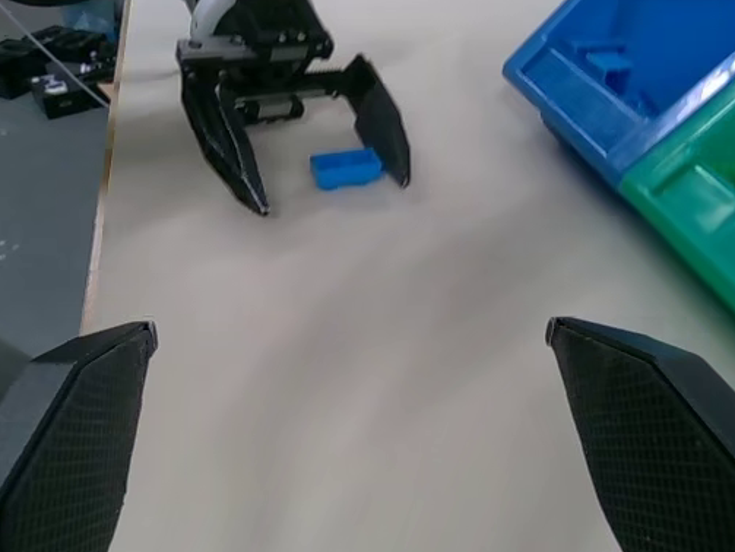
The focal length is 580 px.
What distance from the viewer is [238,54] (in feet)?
0.92

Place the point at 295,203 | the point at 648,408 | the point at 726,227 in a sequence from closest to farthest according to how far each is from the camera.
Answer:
1. the point at 648,408
2. the point at 726,227
3. the point at 295,203

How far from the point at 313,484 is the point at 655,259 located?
0.17 m

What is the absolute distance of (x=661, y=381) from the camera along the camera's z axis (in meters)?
0.07

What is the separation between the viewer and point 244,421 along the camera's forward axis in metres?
0.18

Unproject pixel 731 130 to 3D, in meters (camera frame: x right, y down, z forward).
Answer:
(0.140, -0.056, 0.232)

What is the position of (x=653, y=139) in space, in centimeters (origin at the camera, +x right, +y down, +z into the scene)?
(11.7, -5.6, 24.4)

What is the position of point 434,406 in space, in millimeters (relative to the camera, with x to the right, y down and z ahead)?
(22, 43, 190)

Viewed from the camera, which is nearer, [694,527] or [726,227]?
[694,527]

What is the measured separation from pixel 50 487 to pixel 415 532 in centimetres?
11.8

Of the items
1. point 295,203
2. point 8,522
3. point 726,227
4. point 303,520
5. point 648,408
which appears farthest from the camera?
point 295,203

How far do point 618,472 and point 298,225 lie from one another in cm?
19.5

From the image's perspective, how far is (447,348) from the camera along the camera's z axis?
0.690 ft

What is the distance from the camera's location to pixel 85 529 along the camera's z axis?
6.9cm

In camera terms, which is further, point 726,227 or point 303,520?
point 726,227

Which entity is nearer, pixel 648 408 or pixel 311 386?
pixel 648 408

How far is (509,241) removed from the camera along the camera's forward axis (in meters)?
0.26

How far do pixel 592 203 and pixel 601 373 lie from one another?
0.21 m

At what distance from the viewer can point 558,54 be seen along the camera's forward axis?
1.015ft

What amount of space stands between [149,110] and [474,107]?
19.3cm

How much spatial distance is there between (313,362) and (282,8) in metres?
0.18

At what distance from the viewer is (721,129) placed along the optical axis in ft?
0.76

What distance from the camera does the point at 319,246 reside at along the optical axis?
250 millimetres
